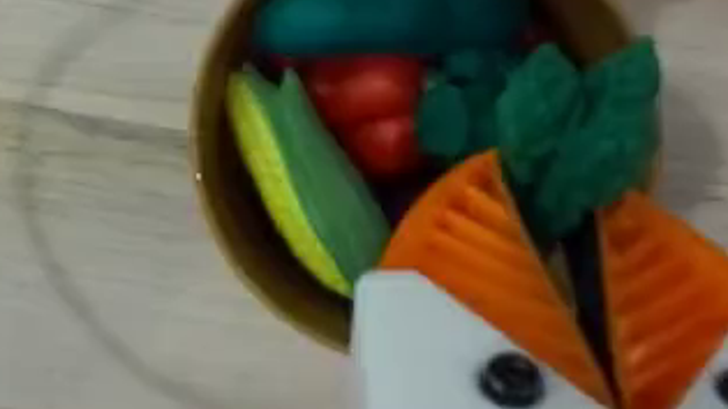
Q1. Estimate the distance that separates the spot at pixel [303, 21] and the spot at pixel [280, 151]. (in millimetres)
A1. 42 millimetres.

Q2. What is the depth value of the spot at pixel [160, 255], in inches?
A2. 14.3 inches.

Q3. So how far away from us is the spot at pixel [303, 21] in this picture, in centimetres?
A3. 26.9 centimetres.

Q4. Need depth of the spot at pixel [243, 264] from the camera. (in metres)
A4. 0.268 metres.

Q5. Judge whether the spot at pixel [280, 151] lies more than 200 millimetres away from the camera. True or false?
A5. True.

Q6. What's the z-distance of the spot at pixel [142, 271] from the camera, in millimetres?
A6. 363 millimetres.

